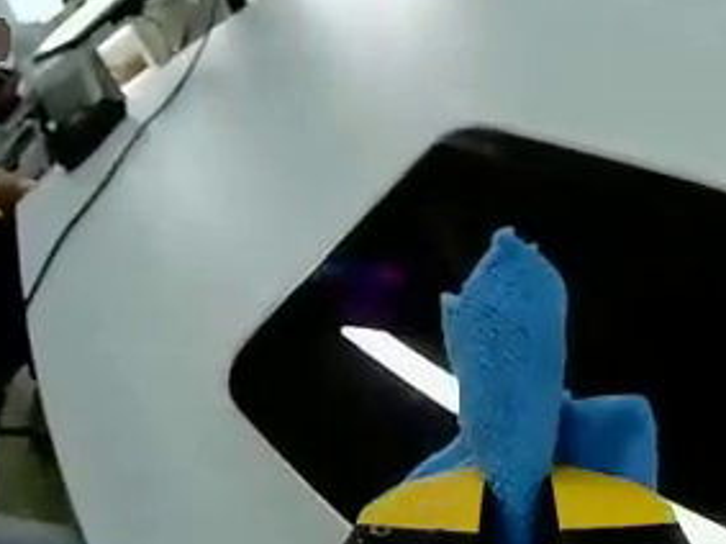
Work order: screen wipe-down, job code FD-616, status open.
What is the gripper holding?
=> The gripper is holding a blue cloth.
How far into the scene is the surface at column 509, row 468, counting from the camera (cm)?
=> Somewhere near 9.8 cm.
Compare the depth of the surface at column 155, row 486 and the surface at column 573, row 286; which is closer to the camera?
=> Pretty sure it's the surface at column 573, row 286.
How far is the cleaning cloth seen at column 516, row 445 from where the picture was taken (cm)?
=> 10.0 cm.
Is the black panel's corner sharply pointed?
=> No, its corners are rounded.
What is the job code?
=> The job code is FD-616.
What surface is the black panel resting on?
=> A white tabletop.
